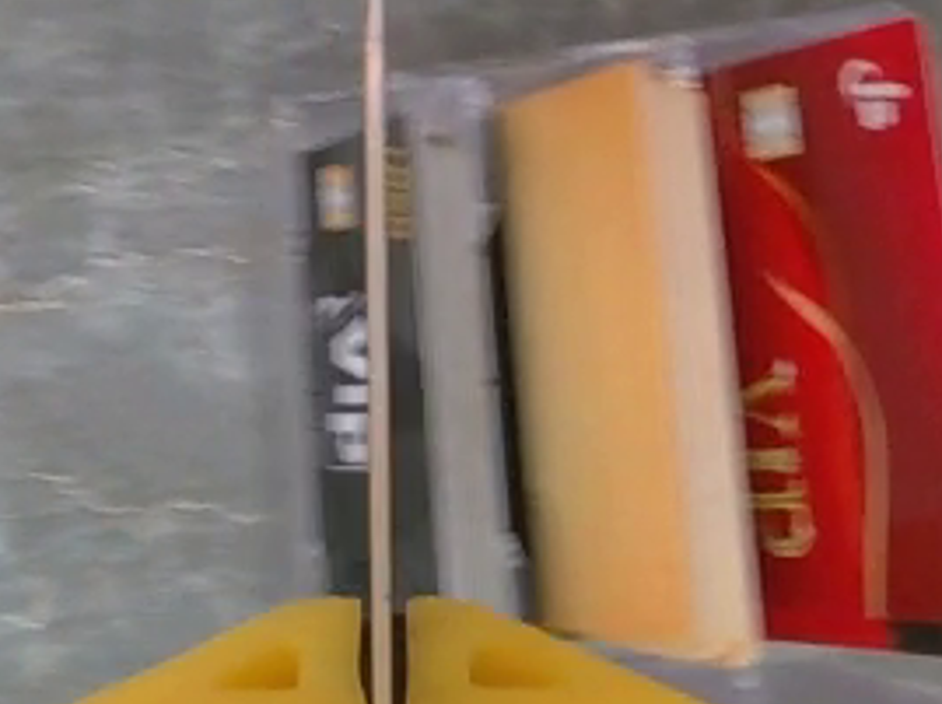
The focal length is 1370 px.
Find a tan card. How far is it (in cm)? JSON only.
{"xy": [621, 355], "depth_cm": 20.6}
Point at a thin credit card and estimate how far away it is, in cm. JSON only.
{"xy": [866, 359], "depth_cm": 19.9}
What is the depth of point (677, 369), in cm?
20.0
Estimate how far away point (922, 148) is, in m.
0.196
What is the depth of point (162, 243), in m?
0.277
